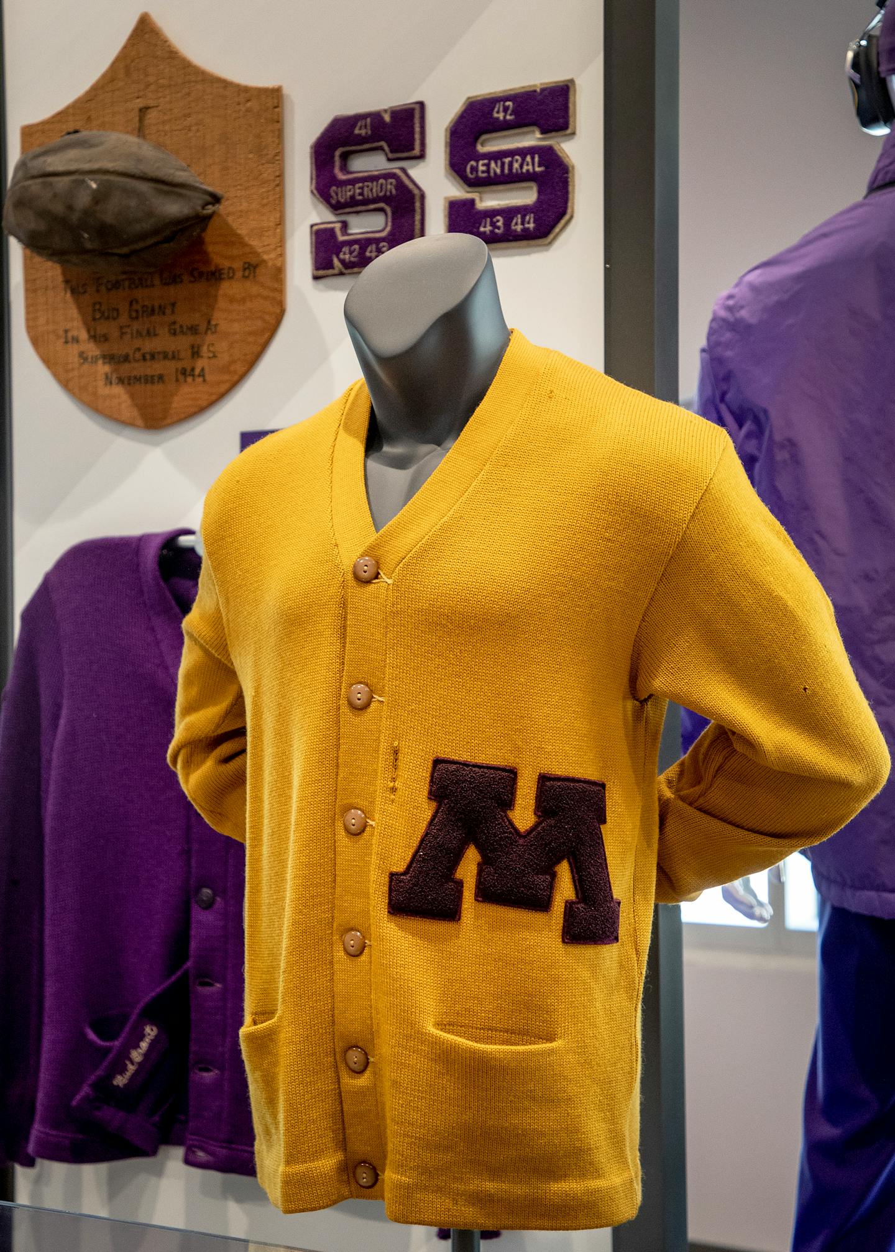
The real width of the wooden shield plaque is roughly 0.3 meters.
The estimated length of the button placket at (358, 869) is 0.5 meters.
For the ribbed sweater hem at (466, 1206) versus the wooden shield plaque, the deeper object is the wooden shield plaque.
